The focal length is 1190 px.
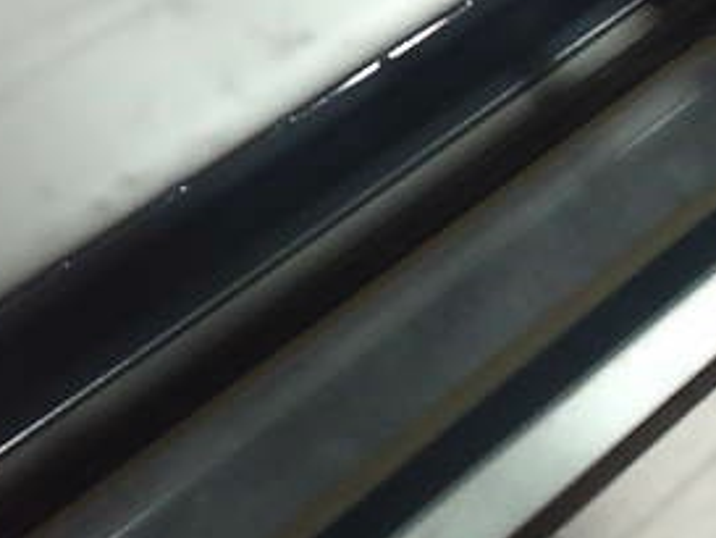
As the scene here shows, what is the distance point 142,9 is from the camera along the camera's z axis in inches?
4.26

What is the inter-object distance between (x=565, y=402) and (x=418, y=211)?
0.592 ft

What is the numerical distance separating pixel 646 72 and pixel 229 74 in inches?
7.83

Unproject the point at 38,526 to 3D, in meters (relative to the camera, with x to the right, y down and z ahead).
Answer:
(-0.067, 0.055, 0.267)

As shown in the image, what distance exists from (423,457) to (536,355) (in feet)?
0.049

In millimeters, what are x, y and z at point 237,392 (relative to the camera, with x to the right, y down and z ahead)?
(-27, 28, 278)

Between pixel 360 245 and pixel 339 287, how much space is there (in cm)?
1.1

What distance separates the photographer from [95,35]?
0.107 meters

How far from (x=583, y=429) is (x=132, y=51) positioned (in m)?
0.050

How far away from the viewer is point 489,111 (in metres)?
0.285

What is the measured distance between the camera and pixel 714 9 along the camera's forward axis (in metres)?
0.272

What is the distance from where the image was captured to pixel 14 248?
0.336 ft

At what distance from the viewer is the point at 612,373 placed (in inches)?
4.07

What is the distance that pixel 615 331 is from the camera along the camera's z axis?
0.351ft

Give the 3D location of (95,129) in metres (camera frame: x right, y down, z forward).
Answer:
(-0.021, -0.011, 0.105)

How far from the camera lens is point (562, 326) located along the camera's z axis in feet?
0.377

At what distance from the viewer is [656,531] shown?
11.8 cm
